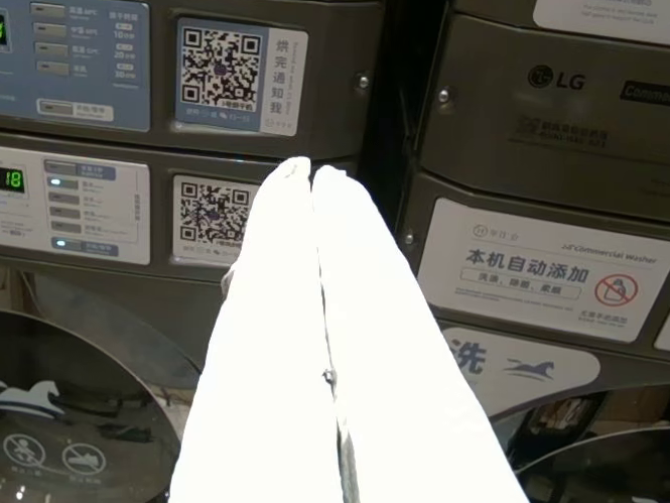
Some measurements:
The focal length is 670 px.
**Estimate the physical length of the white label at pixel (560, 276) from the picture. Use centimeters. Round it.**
19 cm

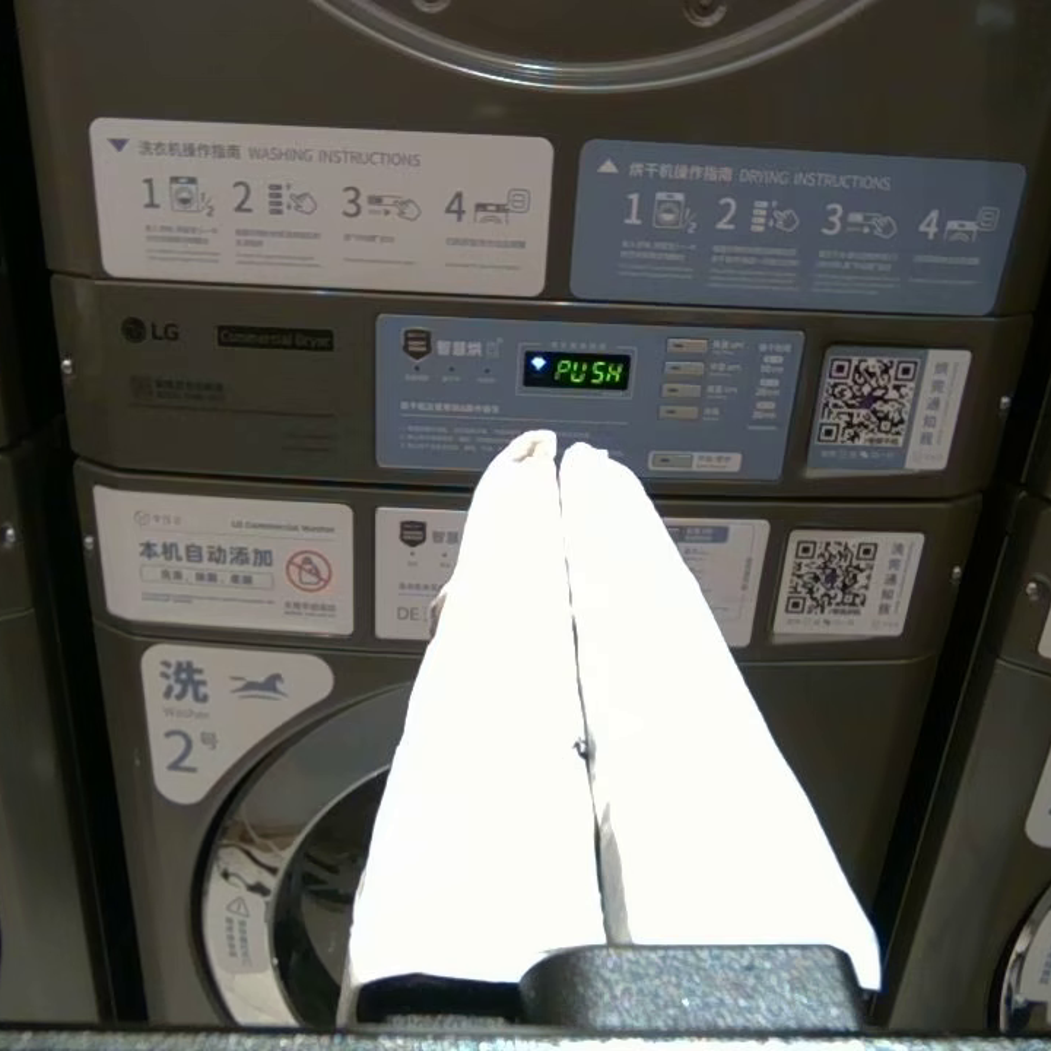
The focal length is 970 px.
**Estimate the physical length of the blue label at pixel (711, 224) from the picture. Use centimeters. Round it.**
28 cm

